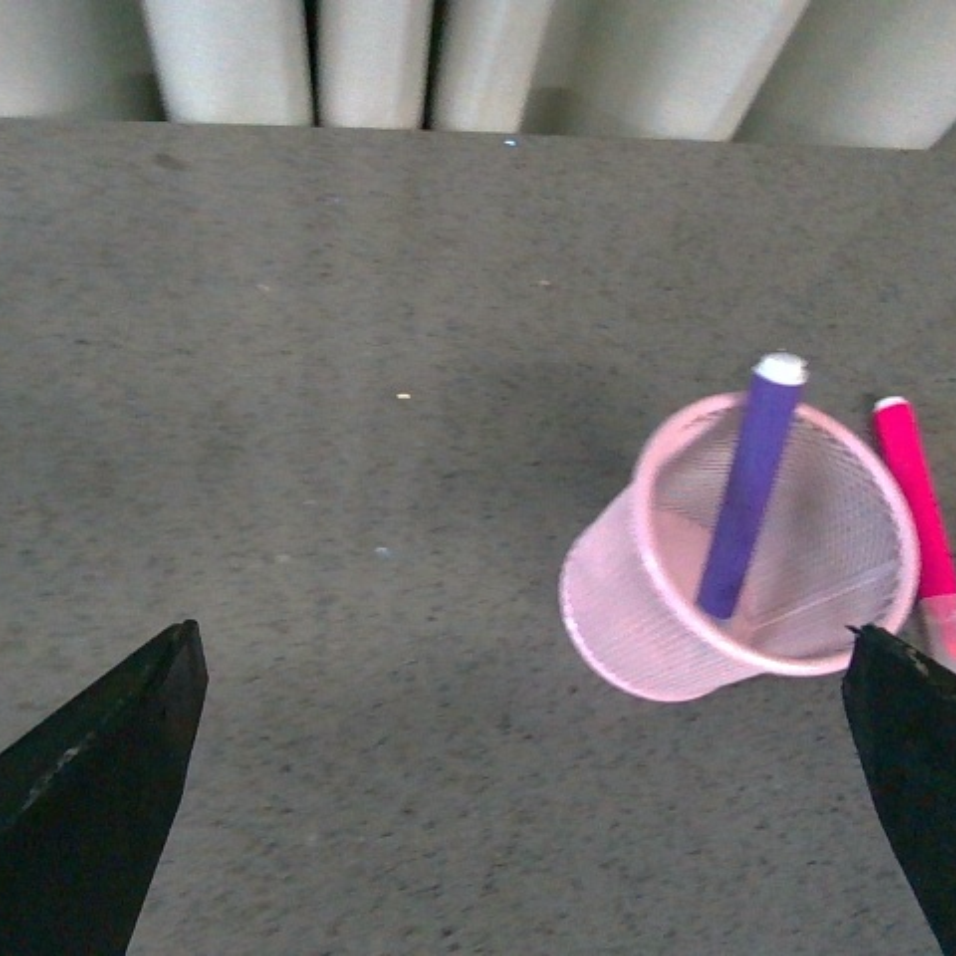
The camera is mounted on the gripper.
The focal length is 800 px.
- With the pink pen @ [953, 648] as reference, answer right or left: where is the purple pen @ [779, 373] in the image?
= left
- Within the camera frame, is the pink pen @ [953, 648] situated up or down from the purple pen @ [779, 373]?
= down
- Would going 80mm forward leave the gripper's fingertips short of the purple pen @ [779, 373]? (Y/N)
= Y.
